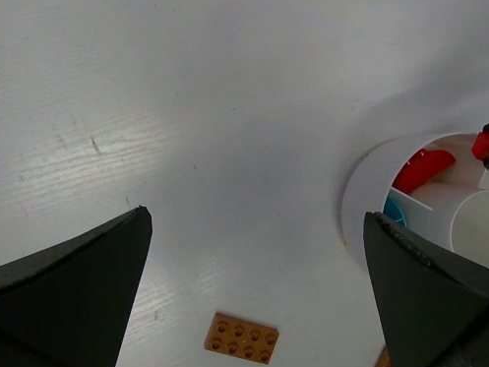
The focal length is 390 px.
object width the brown-orange lego at 234,336 (inches): 1.3
est. length of the brown-orange lego at 234,336 (inches): 2.5
distance camera to the brown-orange lego at 234,336 (inches): 13.8
